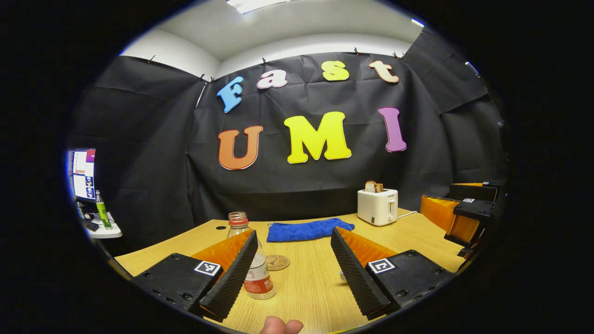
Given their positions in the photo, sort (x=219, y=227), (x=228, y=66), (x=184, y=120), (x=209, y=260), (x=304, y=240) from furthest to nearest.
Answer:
(x=228, y=66) > (x=184, y=120) > (x=219, y=227) > (x=304, y=240) > (x=209, y=260)

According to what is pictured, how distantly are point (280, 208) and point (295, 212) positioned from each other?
0.08 m

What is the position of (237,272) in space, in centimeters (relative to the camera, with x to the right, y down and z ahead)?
(-4.0, 8.1, 7.1)

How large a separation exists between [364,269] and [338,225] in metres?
0.48

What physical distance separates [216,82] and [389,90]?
4.295 ft

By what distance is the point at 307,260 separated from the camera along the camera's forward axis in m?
0.31

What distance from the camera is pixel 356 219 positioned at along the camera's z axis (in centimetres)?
57.5

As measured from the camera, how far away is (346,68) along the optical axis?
729mm

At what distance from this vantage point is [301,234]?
1.509ft

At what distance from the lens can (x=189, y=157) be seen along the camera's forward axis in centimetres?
73.7

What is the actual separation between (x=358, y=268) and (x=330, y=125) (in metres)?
0.72

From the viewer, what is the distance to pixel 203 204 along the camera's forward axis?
28.54 inches

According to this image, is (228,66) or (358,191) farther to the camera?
(228,66)

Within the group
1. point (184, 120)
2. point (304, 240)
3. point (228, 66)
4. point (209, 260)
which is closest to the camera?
point (209, 260)

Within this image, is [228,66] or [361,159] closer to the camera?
[361,159]

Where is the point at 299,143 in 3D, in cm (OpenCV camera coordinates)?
(1.6, -14.3, 71.8)

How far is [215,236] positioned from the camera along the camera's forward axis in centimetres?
46.1

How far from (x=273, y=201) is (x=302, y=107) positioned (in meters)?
0.58

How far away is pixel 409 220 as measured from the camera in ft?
1.39

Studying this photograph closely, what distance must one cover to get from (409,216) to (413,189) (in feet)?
0.78

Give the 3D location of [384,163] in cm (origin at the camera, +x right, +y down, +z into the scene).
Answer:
(44.2, -3.3, 63.7)

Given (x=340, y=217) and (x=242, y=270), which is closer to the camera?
(x=242, y=270)

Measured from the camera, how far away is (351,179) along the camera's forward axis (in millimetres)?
659
